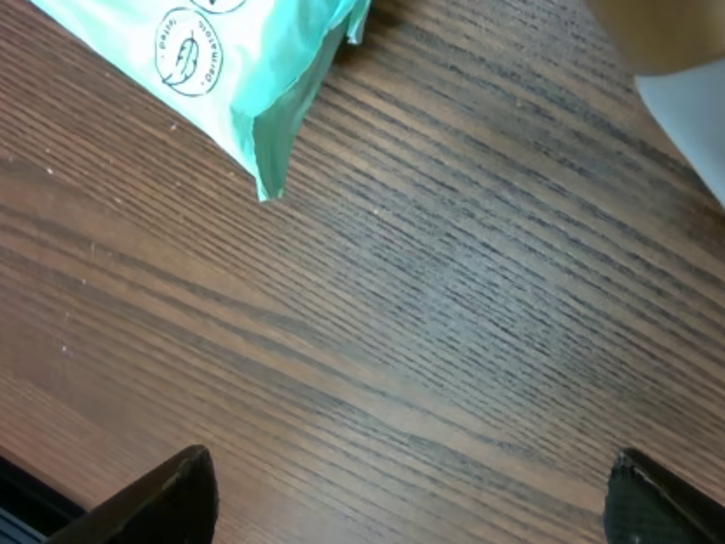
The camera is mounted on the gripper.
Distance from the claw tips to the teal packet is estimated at eight centimetres.
